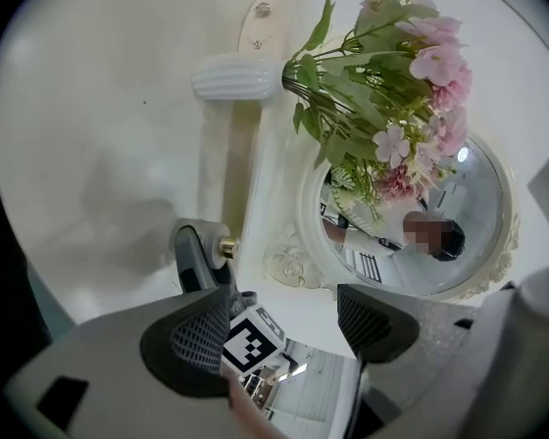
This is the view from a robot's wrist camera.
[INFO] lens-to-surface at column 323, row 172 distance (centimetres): 28.2
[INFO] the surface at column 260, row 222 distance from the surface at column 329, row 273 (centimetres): 22.5
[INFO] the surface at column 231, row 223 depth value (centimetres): 35.8
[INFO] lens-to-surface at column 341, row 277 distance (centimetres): 35.1
